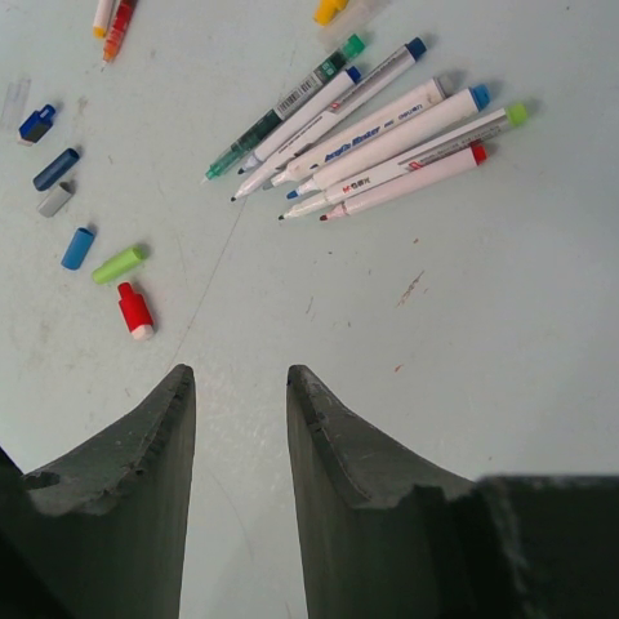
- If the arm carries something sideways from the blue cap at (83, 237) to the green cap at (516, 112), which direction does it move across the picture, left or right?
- right
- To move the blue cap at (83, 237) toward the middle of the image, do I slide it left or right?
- right
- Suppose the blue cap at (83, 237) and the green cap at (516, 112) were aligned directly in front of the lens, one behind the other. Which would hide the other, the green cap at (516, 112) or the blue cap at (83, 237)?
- the green cap
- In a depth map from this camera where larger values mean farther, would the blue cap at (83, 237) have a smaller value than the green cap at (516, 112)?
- no
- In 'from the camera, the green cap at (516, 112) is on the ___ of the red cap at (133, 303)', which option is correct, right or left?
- right
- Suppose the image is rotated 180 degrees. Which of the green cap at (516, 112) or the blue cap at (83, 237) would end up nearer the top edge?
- the blue cap
